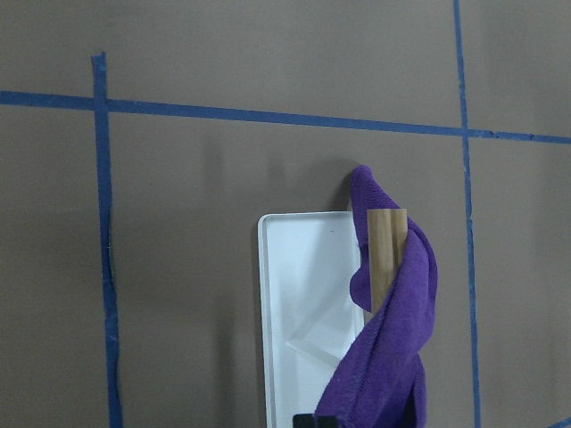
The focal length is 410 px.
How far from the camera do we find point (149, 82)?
34.3cm

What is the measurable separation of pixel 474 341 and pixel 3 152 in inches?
20.48

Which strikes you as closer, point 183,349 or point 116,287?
point 116,287

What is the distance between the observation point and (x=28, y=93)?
0.305 meters

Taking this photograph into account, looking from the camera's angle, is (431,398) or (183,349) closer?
(183,349)

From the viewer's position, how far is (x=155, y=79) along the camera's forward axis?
345 millimetres

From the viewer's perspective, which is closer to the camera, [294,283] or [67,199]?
[67,199]

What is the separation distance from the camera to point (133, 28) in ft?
1.109

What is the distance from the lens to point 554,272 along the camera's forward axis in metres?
0.579

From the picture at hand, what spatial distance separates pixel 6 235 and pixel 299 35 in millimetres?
307

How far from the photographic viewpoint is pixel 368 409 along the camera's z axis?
20.6 cm

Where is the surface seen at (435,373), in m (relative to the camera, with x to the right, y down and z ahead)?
(0.172, 0.180, 0.476)

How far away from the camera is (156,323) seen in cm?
34.1

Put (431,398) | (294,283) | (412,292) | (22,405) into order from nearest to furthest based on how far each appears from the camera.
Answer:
(412,292) → (22,405) → (294,283) → (431,398)

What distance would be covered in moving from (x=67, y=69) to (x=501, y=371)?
22.79 inches

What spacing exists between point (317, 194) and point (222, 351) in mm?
172

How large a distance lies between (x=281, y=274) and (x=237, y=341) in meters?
0.072

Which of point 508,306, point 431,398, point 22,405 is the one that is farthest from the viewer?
point 508,306

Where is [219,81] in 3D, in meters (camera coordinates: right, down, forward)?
(-0.060, -0.120, 0.369)

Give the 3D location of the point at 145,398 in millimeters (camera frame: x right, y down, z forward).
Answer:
(-114, 148, 336)

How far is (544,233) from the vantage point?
572mm

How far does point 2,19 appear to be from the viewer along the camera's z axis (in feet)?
0.978

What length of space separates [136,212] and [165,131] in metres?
0.072
